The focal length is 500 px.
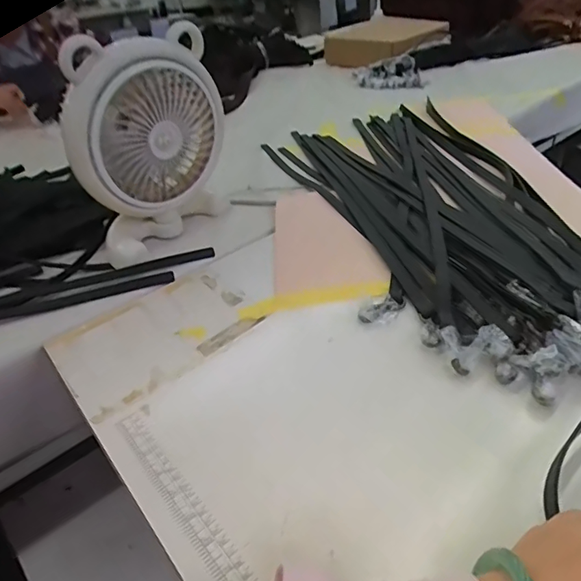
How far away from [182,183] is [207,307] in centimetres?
24.9

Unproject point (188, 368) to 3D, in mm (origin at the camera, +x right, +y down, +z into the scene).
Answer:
(-103, 79, 502)

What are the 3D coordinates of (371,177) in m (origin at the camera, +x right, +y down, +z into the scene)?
(0.133, -0.186, 0.816)

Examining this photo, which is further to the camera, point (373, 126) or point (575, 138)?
point (575, 138)

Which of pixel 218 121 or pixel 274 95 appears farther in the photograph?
pixel 274 95

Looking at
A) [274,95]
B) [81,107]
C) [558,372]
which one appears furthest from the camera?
[274,95]

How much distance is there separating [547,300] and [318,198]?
14.96 inches

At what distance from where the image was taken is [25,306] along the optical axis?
24.10 inches

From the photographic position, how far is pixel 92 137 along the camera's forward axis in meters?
0.603

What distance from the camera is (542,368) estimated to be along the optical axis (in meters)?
0.428

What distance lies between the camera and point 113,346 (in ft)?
1.763

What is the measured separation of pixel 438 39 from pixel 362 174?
2.742 ft

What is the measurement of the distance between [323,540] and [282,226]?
45.0cm

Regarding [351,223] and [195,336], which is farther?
[351,223]

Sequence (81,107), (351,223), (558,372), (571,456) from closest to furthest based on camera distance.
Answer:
(571,456) → (558,372) → (81,107) → (351,223)

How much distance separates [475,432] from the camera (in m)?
0.403

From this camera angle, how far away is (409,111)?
1.108m

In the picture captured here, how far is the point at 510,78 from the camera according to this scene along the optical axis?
1515mm

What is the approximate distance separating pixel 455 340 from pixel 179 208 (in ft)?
1.477

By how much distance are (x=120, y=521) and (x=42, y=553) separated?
0.100m

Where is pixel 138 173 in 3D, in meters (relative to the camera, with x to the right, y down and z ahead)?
(-0.210, -0.161, 0.686)

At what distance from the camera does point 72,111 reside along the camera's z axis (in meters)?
0.602

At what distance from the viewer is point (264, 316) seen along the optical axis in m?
0.547
